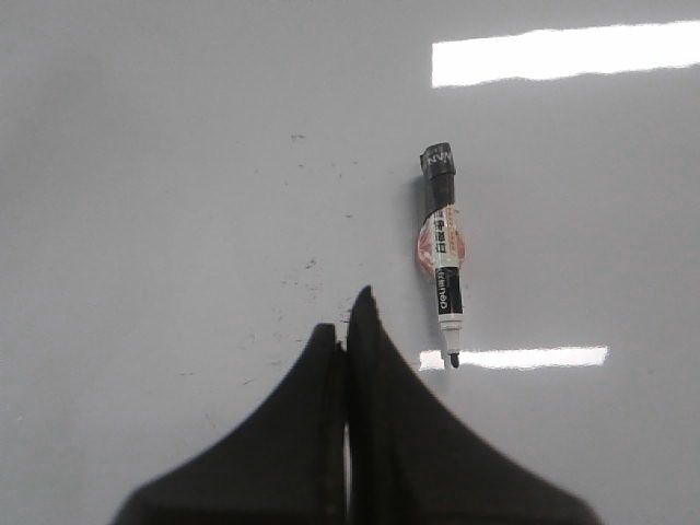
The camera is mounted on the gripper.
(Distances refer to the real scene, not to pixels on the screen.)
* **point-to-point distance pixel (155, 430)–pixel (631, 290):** 299 mm
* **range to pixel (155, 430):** 323 mm
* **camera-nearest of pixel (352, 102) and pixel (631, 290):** Pixel (631, 290)
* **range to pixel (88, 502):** 313 mm
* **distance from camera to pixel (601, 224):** 340 mm
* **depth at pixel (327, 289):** 341 mm
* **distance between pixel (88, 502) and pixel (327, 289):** 185 mm
